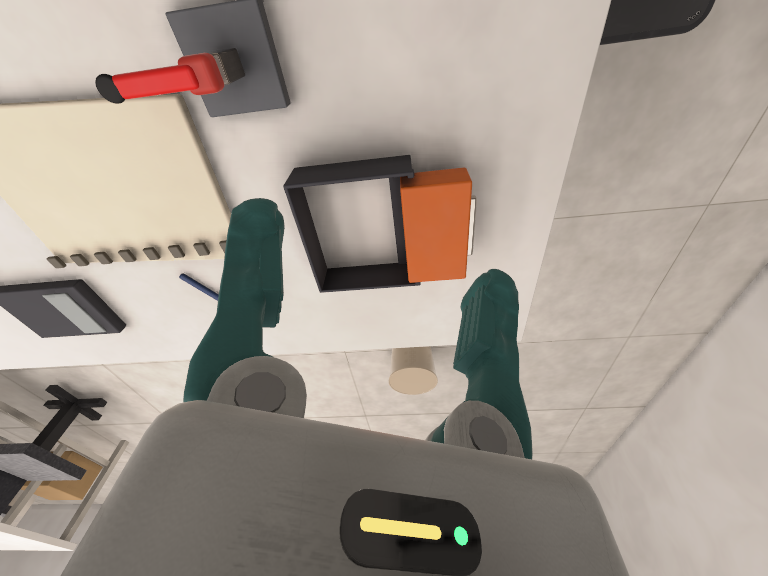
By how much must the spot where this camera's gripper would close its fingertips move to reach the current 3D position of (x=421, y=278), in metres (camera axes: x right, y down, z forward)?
(0.053, -0.002, 0.321)

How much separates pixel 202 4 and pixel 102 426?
354.3 centimetres

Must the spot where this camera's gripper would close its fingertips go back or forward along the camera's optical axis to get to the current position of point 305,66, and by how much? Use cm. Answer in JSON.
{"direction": "forward", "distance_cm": 21.4}

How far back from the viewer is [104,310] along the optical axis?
1.901ft

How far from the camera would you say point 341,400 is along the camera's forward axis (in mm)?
2299

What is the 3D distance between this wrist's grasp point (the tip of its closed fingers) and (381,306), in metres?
0.453

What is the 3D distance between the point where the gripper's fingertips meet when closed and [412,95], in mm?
307

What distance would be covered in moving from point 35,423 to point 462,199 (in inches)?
130.04

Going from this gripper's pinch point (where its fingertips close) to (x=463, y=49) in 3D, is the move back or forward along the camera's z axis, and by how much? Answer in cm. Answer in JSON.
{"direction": "forward", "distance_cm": 20.1}

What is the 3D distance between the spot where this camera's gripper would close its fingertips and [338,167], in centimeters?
30.4

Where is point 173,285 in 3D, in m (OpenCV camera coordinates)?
(-0.364, -0.004, 0.551)

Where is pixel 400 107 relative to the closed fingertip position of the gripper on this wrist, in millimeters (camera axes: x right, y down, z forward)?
(20, -192, 238)

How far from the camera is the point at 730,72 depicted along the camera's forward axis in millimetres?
953

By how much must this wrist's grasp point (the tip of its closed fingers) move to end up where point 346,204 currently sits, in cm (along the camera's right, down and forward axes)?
(-5.1, -10.4, 31.9)

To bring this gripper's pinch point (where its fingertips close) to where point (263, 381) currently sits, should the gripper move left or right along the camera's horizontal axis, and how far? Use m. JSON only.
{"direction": "left", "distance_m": 0.023}

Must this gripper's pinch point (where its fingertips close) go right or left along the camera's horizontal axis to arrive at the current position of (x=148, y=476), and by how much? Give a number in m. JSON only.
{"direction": "left", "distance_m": 0.026}

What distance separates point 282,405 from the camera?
2.44 inches

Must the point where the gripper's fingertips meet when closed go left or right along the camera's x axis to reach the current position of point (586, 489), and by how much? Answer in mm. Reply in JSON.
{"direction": "right", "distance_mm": 35}

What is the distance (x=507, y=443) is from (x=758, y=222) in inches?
75.91

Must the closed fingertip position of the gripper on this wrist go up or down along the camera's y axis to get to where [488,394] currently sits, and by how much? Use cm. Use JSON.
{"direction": "down", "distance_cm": 3.9}
